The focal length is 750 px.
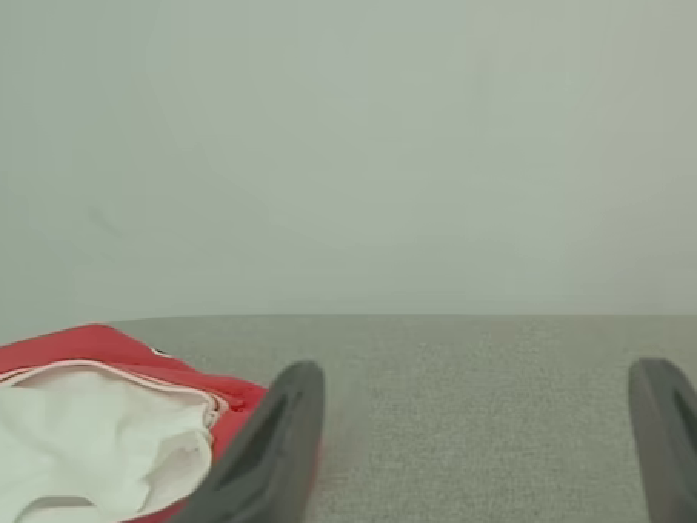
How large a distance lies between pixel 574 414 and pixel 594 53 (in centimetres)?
33.8

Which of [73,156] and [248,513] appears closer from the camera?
[248,513]

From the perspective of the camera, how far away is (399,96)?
0.607m

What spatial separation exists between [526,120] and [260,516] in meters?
0.556

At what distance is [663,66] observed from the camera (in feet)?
1.879

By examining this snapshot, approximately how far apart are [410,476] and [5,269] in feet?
1.638

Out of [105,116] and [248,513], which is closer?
[248,513]

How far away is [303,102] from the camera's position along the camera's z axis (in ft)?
2.031

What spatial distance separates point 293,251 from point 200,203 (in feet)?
0.271

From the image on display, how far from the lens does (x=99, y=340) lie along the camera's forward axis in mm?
359

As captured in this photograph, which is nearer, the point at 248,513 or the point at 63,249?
the point at 248,513

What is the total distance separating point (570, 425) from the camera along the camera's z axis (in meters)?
0.338

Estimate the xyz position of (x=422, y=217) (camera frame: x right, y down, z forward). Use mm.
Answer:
(63, -35, 632)

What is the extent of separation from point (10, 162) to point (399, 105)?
318 mm

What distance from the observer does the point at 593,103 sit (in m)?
0.588

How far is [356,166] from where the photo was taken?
62.7cm

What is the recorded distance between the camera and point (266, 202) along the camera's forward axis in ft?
2.117

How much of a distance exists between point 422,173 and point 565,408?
30.7cm

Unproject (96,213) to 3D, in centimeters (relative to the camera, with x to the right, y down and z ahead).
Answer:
(-20.3, -3.7, 66.7)

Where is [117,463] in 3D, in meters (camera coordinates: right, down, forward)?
(-0.084, 0.075, 0.284)

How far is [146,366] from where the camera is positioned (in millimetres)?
348
